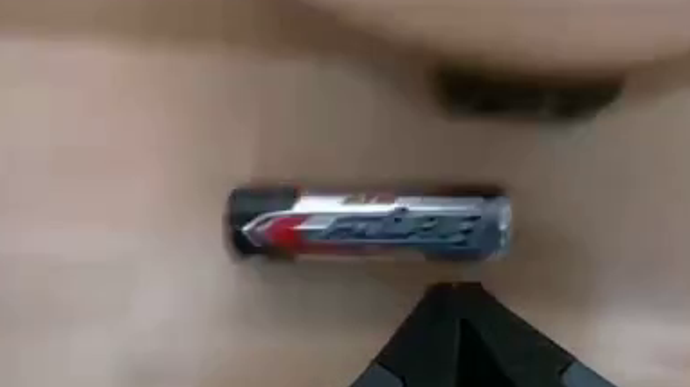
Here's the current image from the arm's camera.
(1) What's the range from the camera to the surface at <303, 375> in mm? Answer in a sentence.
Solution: The photo places the surface at <303, 375> at a depth of 114 millimeters.
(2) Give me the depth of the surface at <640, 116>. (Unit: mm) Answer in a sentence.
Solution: The estimated depth of the surface at <640, 116> from the camera is 107 millimeters.
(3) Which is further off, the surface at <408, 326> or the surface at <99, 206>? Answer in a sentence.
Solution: For the surface at <408, 326> versus the surface at <99, 206>, the deeper object is the surface at <99, 206>.
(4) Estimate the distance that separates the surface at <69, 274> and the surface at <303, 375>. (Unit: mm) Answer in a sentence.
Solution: The surface at <303, 375> lies at a distance from the surface at <69, 274> of about 53 millimeters.
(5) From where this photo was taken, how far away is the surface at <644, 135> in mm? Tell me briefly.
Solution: The surface at <644, 135> sits 106 millimeters from the camera.
